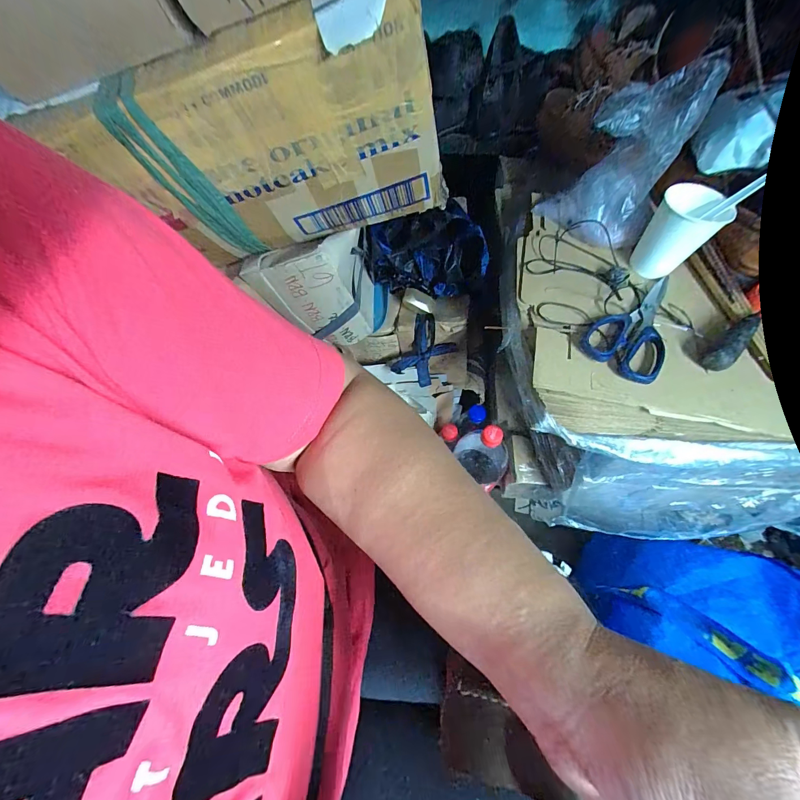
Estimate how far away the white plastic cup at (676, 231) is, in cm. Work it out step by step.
Opposite edges: (629, 267), (718, 192)
Real span ≈ 14.0 cm
Span in the image = √((718 - 629)² + (267 - 192)²) = 116 px
Focal length ≈ 350 px
Depth = focal length × real span / span in the image = 350 × 14.0 / 116 = 42.2 cm
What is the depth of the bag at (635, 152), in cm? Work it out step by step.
Opposite edges: (720, 50), (592, 246)
Real span ≈ 28.0 cm
Span in the image = √((720 - 592)² + (246 - 50)²) = 234 px
Depth = focal length × real span / span in the image = 350 × 28.0 / 234 = 41.9 cm
